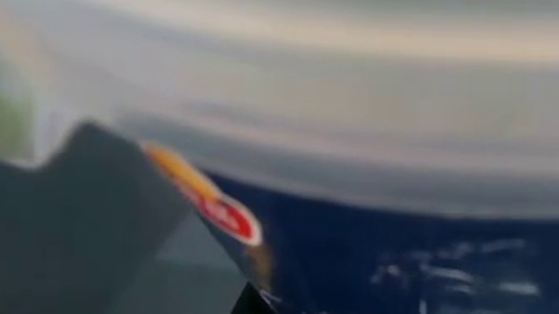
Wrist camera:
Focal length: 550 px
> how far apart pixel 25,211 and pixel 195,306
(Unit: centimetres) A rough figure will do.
about 11 cm
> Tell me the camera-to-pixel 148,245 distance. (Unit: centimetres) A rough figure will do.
about 33 cm
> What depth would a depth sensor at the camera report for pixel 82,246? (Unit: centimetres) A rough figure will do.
about 32 cm
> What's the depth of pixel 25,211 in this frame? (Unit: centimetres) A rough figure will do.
about 34 cm
